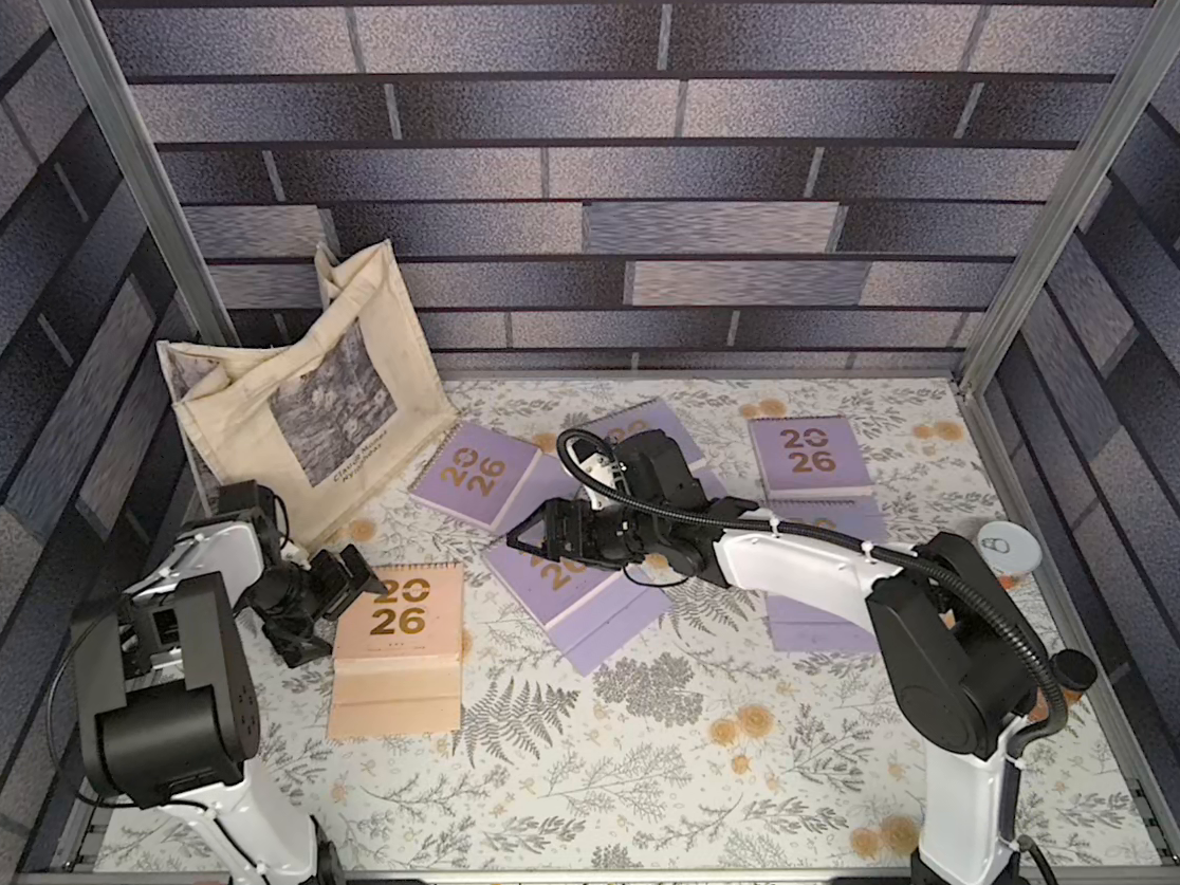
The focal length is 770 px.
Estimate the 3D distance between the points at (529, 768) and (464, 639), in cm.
17.5
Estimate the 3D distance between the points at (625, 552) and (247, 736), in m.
0.42
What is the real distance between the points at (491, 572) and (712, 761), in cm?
35.5
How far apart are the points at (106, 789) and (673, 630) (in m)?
0.64
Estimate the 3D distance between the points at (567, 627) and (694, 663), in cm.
16.1
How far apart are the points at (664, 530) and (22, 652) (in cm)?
66.4
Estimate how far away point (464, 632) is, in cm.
95.9
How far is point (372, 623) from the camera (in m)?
0.94
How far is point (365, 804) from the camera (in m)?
0.83
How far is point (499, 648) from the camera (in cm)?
94.7
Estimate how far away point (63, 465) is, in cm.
84.5
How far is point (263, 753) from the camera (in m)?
0.86
